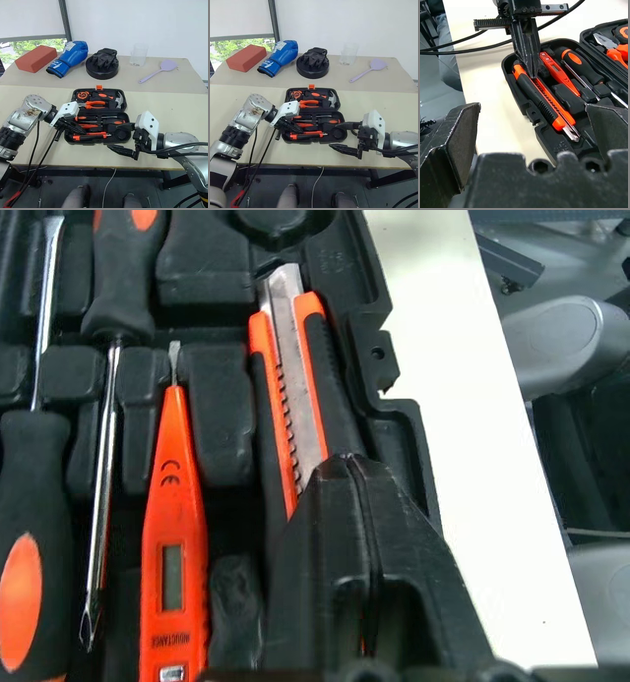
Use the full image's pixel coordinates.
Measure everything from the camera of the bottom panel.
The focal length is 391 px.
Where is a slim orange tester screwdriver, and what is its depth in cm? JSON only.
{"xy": [170, 505], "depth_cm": 10.9}
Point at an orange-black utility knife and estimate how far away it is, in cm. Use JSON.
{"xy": [295, 368], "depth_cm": 13.1}
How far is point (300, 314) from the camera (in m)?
0.138
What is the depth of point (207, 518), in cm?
11.8
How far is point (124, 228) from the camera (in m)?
0.140
